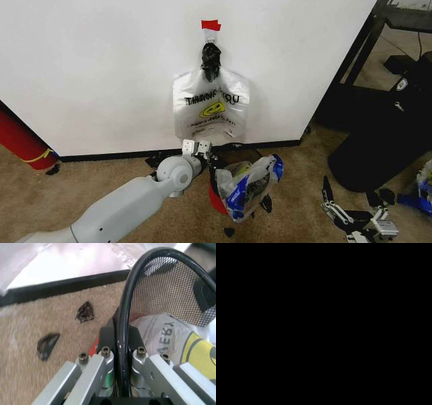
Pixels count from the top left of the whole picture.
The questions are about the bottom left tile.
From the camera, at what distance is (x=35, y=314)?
32.7 centimetres

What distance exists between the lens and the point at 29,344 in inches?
11.96

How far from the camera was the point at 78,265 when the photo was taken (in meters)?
0.308

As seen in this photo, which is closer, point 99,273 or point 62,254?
point 62,254

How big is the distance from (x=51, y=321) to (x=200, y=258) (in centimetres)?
93.0

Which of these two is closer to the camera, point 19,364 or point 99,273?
point 19,364

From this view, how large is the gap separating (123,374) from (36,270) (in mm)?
285

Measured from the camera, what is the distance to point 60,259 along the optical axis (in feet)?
0.880

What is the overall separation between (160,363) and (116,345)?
38 millimetres

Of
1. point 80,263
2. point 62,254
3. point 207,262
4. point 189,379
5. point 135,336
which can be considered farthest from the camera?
point 207,262

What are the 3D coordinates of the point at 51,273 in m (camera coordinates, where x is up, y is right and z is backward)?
(0.104, -0.150, -0.290)

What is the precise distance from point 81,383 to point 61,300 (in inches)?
13.46

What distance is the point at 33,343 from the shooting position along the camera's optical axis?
12.14 inches

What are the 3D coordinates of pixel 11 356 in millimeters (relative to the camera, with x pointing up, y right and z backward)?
(-62, -253, -284)

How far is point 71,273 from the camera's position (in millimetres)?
320

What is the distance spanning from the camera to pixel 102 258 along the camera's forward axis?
324mm

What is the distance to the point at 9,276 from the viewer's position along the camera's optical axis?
0.467 ft
